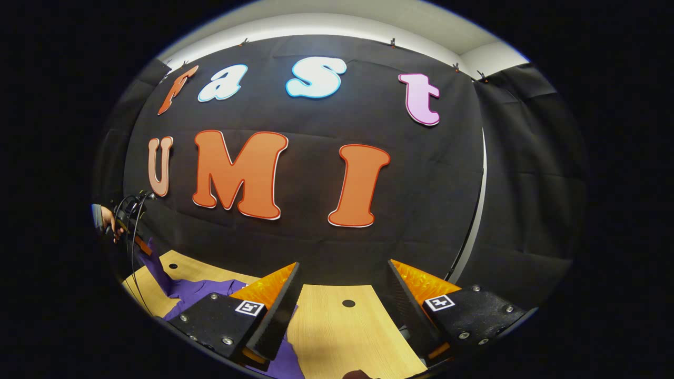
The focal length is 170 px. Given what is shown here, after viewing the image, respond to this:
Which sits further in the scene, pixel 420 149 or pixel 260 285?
pixel 420 149

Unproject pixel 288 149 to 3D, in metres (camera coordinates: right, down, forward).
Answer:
(-0.144, -0.149, 0.465)

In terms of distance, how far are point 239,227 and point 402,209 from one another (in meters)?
0.582

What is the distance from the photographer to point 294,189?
0.498 metres

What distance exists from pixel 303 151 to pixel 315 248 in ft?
1.247

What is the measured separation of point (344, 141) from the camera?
485 millimetres

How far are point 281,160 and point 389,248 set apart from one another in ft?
1.758

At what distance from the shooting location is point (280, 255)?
1.895ft

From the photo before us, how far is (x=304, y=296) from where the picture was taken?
579mm

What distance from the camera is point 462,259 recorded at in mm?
625

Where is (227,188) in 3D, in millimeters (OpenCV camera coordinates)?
(-355, -20, 458)

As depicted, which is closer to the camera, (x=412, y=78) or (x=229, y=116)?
(x=229, y=116)

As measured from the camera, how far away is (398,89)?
47.2cm

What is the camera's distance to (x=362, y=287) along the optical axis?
2.297 feet

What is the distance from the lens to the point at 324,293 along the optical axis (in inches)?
24.29

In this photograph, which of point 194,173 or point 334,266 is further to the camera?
point 334,266

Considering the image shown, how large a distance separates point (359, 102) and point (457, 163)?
471 mm
